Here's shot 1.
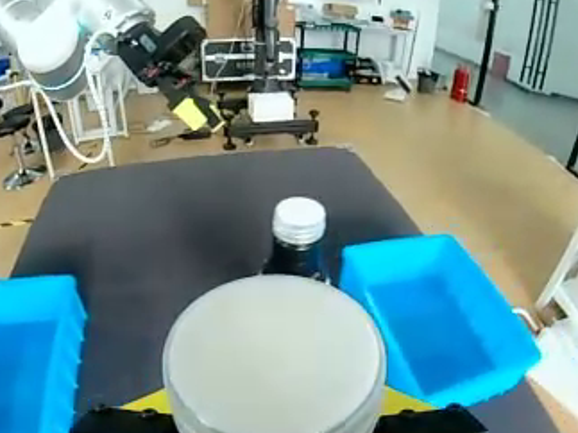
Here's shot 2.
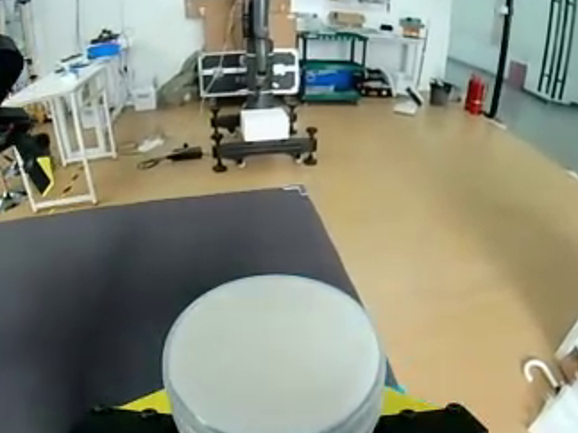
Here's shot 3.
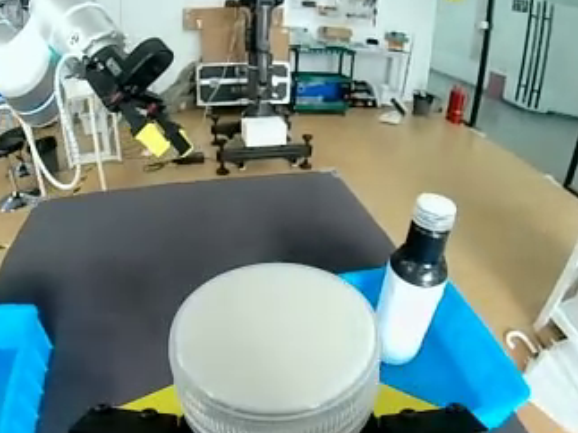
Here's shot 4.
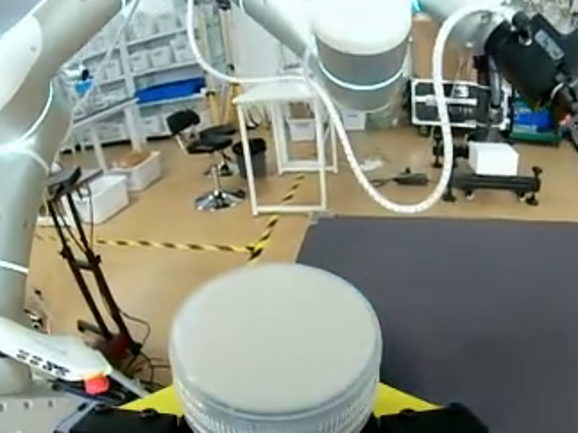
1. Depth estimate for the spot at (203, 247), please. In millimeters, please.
2058 mm.
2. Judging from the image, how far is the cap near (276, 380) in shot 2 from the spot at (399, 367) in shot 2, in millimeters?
1328 mm.
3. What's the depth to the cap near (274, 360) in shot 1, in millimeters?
70 mm.
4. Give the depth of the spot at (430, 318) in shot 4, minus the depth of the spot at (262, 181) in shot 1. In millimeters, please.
-350 mm.
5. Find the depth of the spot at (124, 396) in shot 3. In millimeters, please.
350 mm.
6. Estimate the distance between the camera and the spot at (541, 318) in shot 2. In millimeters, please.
1371 mm.
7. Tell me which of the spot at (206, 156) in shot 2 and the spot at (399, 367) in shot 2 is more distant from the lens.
The spot at (206, 156) in shot 2.
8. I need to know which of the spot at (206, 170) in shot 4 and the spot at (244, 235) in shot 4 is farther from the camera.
The spot at (206, 170) in shot 4.
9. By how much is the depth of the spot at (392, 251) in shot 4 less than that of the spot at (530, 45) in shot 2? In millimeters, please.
2450 mm.
